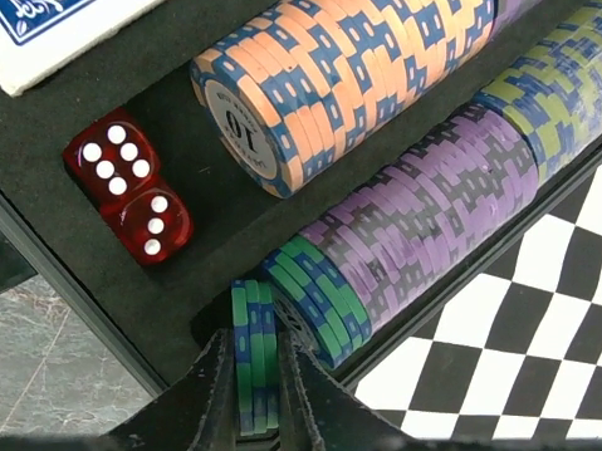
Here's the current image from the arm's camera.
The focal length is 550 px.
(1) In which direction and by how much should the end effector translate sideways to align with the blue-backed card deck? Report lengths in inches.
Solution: 1.6 left
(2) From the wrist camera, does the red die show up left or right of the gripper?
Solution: left
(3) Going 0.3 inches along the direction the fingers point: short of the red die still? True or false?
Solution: true
